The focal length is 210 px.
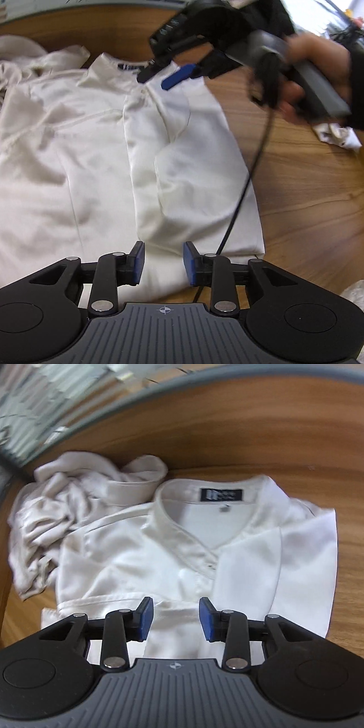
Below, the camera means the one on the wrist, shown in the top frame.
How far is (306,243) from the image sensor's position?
284mm

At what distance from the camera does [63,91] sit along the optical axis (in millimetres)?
301

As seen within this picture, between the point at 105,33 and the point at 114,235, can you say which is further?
the point at 105,33

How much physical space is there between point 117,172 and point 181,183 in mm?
80

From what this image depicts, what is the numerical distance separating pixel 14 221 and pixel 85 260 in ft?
0.309

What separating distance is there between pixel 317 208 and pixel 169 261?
0.971 feet

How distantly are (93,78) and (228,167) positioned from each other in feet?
0.915

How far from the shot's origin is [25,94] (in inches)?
9.53

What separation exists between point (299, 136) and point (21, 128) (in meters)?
0.537

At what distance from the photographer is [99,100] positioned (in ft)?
1.030

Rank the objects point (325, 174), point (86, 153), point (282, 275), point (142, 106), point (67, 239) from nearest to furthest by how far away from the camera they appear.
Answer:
point (282, 275) → point (67, 239) → point (86, 153) → point (142, 106) → point (325, 174)

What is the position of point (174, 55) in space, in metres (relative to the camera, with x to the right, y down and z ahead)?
(-0.006, -0.143, 0.204)

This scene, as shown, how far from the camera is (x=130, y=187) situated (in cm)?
24.1

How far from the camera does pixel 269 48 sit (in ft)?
0.410

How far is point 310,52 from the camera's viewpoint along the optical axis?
0.126 meters

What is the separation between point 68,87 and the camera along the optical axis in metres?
0.308

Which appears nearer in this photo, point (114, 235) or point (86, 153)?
point (114, 235)

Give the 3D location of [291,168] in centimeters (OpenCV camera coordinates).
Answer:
(20.7, -2.7, 35.6)

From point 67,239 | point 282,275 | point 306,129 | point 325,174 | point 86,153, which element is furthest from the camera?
point 306,129

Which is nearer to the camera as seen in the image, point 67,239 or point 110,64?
point 67,239

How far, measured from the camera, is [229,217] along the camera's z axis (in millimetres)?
248

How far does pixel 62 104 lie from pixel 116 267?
29.5cm

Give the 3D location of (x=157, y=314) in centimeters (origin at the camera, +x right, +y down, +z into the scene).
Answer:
(-0.7, 4.1, 5.5)
